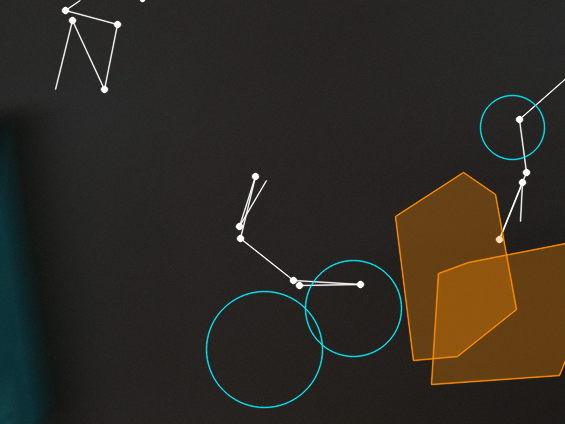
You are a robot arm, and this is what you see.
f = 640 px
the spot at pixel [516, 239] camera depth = 61.8 cm
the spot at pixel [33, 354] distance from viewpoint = 61.4 cm
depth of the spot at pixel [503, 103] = 60.2 cm
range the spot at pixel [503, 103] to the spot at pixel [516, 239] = 12.9 cm
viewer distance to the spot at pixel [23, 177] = 60.4 cm
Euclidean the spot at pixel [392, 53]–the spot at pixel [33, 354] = 45.0 cm
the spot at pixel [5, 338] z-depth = 54.6 cm
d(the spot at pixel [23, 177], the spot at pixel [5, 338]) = 15.5 cm
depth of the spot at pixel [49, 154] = 60.1 cm
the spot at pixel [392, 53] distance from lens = 59.5 cm
